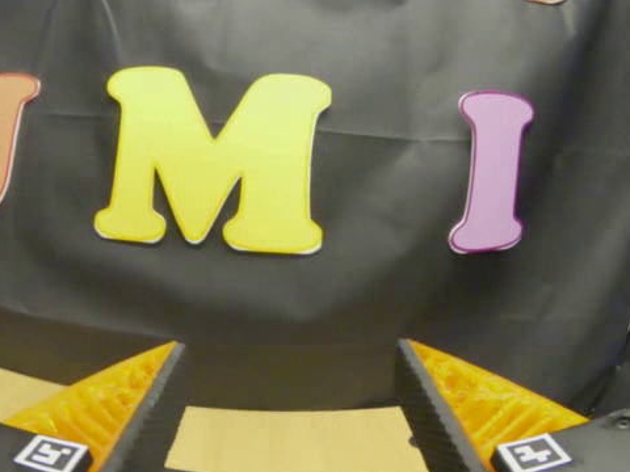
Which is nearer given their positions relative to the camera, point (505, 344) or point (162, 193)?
point (162, 193)

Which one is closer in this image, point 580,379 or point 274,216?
point 274,216

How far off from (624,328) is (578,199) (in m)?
0.416

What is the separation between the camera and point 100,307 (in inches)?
25.29

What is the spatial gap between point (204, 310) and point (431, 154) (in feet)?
1.594

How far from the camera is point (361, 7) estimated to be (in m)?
0.657

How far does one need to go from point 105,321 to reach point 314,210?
41.8 cm

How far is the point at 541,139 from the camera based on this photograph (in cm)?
72.2

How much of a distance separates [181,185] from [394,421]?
0.591 meters

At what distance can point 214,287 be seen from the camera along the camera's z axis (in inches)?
26.15

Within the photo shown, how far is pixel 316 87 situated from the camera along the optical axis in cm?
65.3

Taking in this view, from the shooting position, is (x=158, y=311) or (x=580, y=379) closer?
(x=158, y=311)

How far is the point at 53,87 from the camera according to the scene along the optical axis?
572 mm

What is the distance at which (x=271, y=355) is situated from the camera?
0.705 metres

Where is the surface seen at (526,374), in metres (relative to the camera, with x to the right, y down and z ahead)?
(0.449, 0.350, 0.779)

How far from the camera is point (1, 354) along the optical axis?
2.004 ft

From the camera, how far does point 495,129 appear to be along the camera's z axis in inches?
27.60

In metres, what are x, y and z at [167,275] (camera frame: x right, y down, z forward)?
(-0.236, 0.078, 0.649)

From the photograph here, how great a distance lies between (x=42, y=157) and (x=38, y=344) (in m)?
0.381

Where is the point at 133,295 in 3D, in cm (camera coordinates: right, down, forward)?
(-29.7, 12.0, 64.8)

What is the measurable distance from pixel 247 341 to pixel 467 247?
16.70 inches
